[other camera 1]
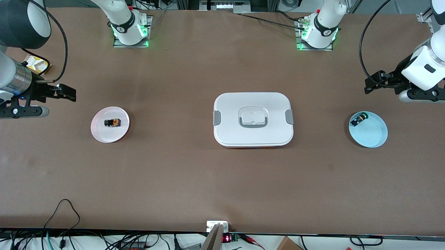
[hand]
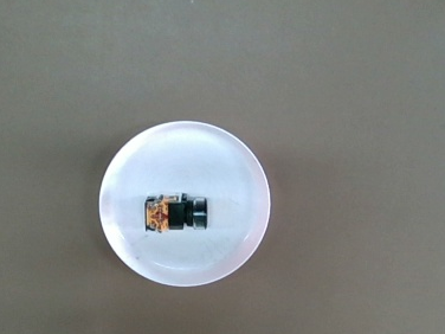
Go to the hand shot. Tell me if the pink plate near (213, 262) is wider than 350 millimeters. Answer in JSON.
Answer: {"value": false}
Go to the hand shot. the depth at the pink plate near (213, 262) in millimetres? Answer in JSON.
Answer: {"value_mm": 523}
